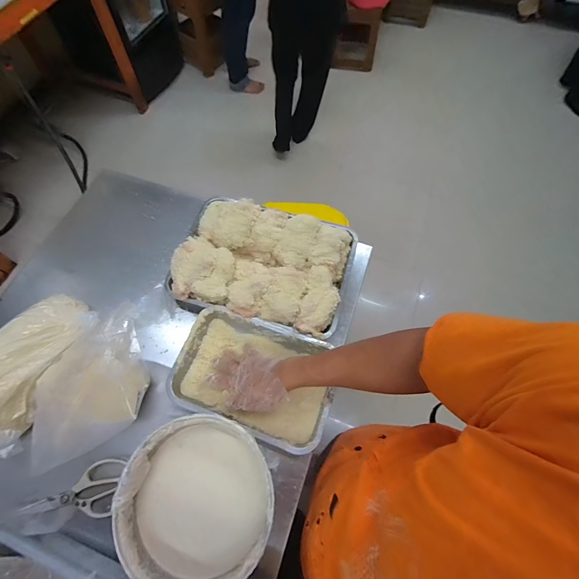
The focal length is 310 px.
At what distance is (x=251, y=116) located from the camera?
2459mm

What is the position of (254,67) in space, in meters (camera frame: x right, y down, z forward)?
(-0.265, -1.654, 2.367)

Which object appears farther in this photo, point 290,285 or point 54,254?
point 54,254

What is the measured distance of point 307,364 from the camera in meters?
0.509

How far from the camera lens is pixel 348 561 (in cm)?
31.8

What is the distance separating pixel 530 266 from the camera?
176.1cm

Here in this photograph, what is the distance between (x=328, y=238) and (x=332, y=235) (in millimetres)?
12

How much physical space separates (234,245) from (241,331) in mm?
198

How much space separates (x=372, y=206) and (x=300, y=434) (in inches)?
72.68

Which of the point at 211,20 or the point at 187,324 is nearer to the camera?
the point at 187,324

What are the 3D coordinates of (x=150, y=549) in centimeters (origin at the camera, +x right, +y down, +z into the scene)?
(-21.4, 39.8, 45.7)

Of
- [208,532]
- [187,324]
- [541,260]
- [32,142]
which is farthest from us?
[32,142]

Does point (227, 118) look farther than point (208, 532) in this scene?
Yes

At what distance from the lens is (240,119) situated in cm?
248.1

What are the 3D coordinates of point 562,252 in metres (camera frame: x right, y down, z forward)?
(1.405, -0.188, 1.701)

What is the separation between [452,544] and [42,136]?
2.696 metres

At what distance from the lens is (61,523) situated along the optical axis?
54.2 cm

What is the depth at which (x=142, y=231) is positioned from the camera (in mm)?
790

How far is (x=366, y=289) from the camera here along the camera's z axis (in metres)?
2.172

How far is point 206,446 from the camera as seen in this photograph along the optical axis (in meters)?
0.535

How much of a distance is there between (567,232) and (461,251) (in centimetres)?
50.4

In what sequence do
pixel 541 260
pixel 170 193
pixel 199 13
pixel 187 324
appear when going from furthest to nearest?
pixel 199 13 → pixel 541 260 → pixel 170 193 → pixel 187 324

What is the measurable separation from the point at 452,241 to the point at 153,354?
187.2cm
